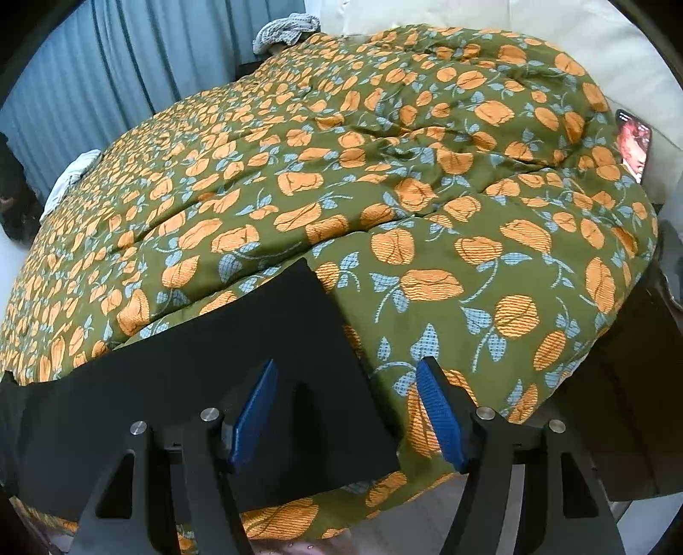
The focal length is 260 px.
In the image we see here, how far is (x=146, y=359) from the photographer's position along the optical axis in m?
0.154

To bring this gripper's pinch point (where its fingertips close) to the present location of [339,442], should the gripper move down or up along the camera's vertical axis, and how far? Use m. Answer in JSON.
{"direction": "down", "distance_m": 0.036}

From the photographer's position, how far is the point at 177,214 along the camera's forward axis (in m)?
0.287

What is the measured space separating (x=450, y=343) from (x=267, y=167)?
29.5cm

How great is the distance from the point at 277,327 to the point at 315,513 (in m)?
0.118

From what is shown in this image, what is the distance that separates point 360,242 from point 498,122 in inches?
9.46

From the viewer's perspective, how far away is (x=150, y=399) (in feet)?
0.448

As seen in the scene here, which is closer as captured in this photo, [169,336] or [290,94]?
[169,336]

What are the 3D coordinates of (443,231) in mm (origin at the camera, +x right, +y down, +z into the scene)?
(76, -49, 192)

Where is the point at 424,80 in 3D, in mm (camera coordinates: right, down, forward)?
(123, -334, 297)

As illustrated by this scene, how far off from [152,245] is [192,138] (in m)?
0.455

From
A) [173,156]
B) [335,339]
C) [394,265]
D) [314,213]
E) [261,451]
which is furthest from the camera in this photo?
[173,156]

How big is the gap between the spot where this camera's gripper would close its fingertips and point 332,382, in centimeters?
1.3

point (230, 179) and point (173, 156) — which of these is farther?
point (173, 156)

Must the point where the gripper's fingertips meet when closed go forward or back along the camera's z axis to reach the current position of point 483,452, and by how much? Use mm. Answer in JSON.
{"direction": "back", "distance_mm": 73}

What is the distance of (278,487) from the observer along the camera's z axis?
0.103 metres

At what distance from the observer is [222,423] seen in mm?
69

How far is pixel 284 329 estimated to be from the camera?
155mm

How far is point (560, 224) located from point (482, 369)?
0.517 feet

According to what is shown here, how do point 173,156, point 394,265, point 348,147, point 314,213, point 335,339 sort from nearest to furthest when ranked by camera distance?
1. point 335,339
2. point 394,265
3. point 314,213
4. point 348,147
5. point 173,156

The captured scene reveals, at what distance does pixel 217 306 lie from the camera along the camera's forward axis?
0.184 m

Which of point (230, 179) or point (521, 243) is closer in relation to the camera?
point (521, 243)

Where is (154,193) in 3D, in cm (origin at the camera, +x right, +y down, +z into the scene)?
(-32.9, -17.2, 33.7)

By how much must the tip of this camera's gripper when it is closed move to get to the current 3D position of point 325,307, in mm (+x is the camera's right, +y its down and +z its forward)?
(-13, -29, 28)

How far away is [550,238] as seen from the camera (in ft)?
0.530

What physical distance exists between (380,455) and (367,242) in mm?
141

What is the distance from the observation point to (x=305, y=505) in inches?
4.44
